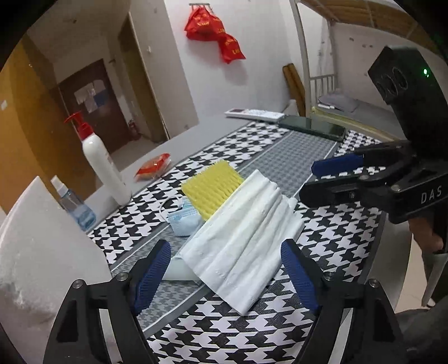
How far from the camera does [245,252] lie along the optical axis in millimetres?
146

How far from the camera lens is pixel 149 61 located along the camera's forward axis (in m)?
1.25

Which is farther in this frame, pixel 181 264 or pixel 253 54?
pixel 253 54

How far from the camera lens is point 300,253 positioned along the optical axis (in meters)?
0.09

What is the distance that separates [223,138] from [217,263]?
325 mm

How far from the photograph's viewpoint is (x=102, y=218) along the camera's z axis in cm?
28.0

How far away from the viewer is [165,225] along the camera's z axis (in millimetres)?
237

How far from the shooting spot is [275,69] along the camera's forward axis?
1570 millimetres

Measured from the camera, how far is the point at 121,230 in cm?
24.6

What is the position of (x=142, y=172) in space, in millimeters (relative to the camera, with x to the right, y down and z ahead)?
(-173, -47, 332)

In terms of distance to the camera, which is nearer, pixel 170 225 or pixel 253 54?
pixel 170 225

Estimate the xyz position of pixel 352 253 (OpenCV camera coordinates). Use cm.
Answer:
(14.1, 6.4, 14.3)

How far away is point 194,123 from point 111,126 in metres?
2.63

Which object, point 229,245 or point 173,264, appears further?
point 173,264

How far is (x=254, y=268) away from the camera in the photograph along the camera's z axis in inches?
5.69

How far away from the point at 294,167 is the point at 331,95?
1574 mm

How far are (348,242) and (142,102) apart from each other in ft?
9.35
